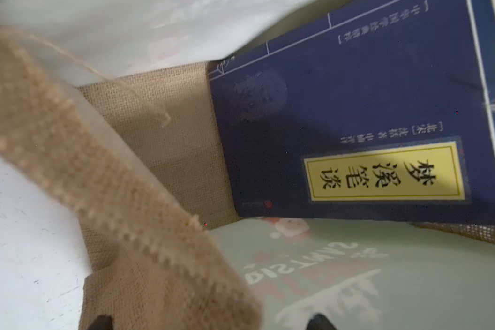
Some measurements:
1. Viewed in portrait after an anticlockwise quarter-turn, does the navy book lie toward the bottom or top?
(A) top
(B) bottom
A
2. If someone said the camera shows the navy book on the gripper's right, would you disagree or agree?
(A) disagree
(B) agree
B
